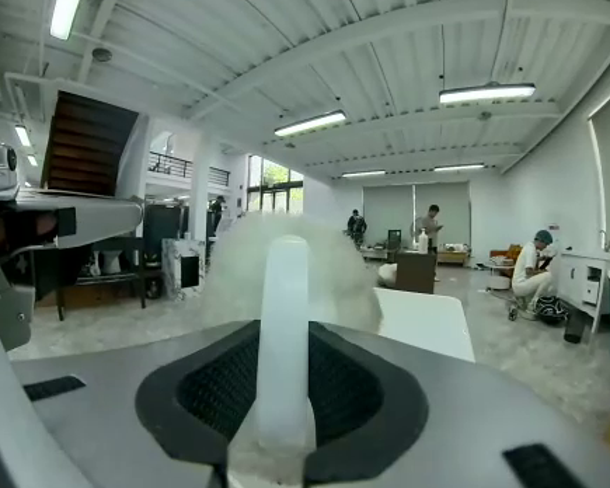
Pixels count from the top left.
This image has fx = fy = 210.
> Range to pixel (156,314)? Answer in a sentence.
From where the picture was taken, pixel (156,314) is about 2069 mm away.
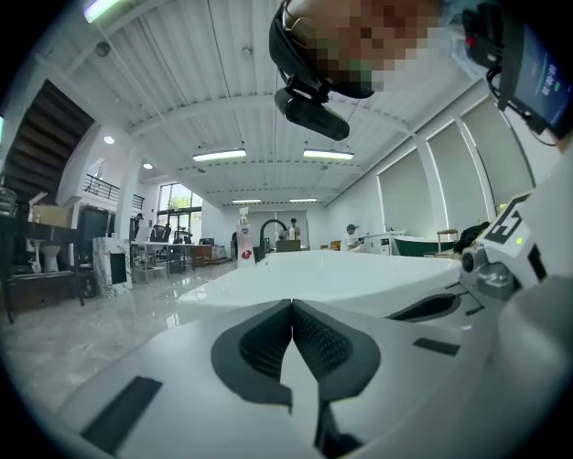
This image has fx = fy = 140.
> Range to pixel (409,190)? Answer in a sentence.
From where the picture was taken, pixel (409,190) is about 2555 mm away.
